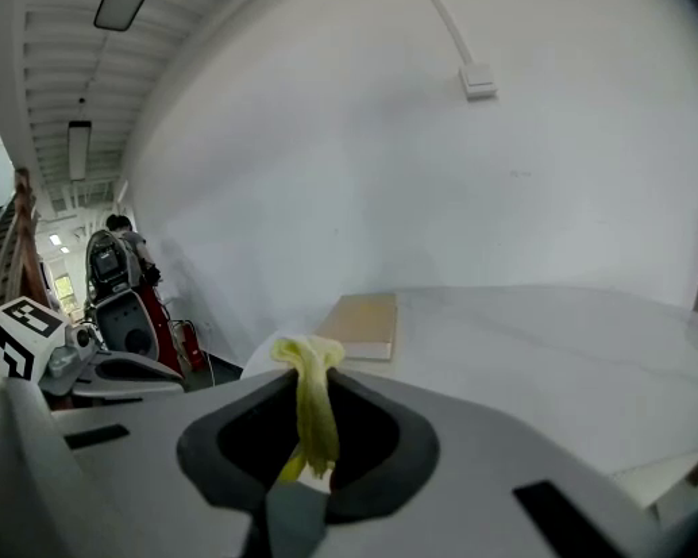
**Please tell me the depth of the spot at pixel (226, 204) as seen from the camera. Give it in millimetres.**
roughly 889 millimetres

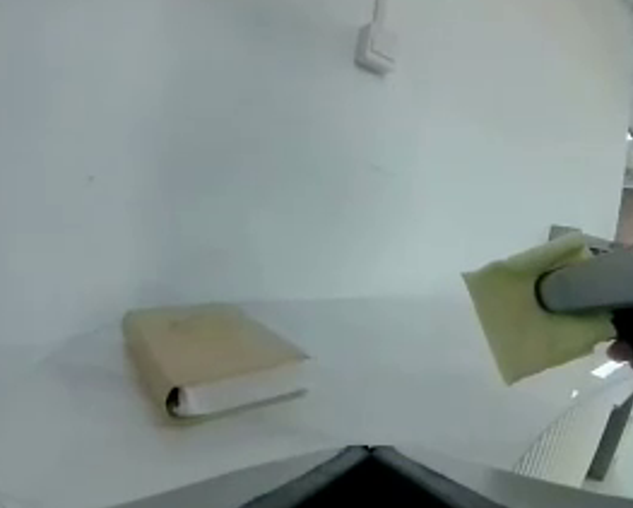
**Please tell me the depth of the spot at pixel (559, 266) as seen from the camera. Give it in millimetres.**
roughly 175 millimetres

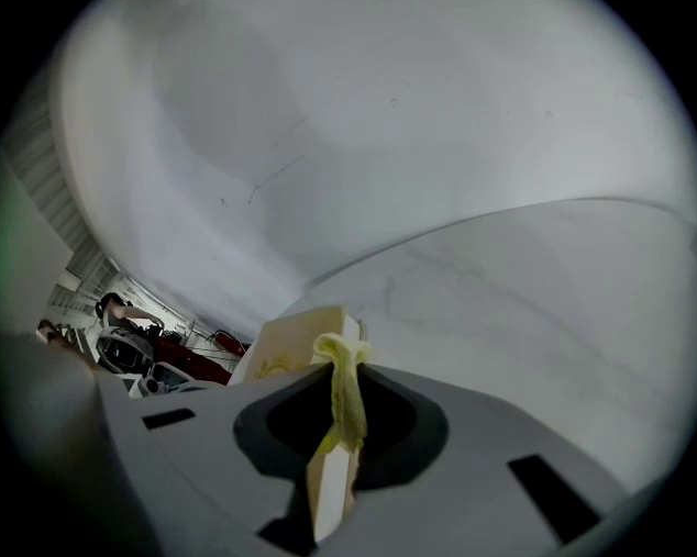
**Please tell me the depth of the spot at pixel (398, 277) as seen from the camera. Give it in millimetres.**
roughly 213 millimetres

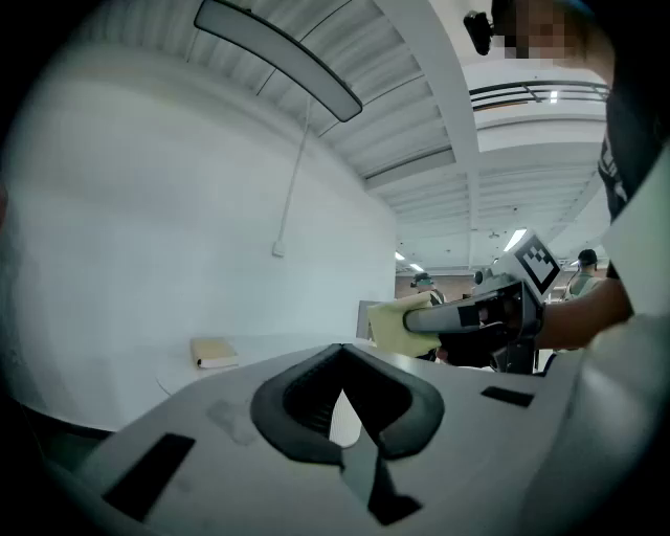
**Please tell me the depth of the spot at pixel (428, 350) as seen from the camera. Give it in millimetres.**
roughly 154 millimetres

